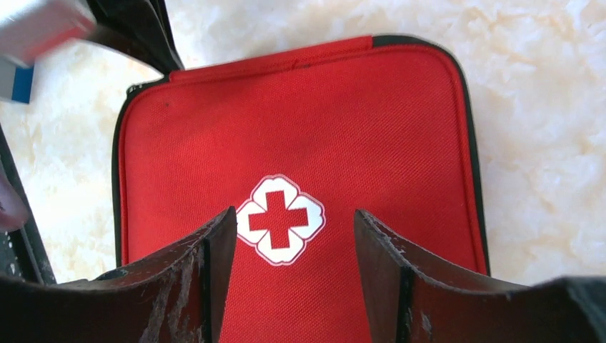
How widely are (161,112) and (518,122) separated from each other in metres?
0.300

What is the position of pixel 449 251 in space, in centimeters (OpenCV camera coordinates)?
(8.9, 4.8, 18.7)

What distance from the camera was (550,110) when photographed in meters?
0.264

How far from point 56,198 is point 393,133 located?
39.4 centimetres

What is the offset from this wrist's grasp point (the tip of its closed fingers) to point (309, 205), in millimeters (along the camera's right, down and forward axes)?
(8, 1, 58)

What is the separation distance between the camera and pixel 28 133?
0.378 metres

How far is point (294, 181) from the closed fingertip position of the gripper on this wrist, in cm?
6.4

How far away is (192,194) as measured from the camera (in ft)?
0.739

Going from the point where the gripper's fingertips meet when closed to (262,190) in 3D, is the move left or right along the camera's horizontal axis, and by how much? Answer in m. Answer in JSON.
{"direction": "left", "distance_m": 0.024}

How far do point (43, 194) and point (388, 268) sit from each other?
43.7 cm

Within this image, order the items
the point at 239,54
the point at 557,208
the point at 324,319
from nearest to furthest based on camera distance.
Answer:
the point at 324,319, the point at 557,208, the point at 239,54

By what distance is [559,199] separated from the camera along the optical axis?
10.18 inches

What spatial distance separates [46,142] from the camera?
1.220 feet

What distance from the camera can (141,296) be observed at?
0.193 feet

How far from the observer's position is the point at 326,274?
0.661 feet

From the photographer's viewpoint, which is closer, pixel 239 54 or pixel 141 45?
pixel 141 45

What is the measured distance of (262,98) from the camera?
0.221 metres

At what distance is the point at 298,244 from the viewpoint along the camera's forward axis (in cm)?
20.7

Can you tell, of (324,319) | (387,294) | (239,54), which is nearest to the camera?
(387,294)

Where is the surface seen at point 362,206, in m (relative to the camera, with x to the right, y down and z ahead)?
(0.038, 0.021, 0.199)

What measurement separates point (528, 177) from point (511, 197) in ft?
0.073

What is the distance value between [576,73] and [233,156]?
0.295 m

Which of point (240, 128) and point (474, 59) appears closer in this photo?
point (240, 128)

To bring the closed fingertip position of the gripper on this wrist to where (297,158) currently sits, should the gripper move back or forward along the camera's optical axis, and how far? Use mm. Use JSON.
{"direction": "forward", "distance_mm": 63}

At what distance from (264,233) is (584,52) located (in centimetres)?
30.7

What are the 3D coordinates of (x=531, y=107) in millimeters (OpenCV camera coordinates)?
(199, -58, 267)

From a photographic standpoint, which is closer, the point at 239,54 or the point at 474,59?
the point at 474,59
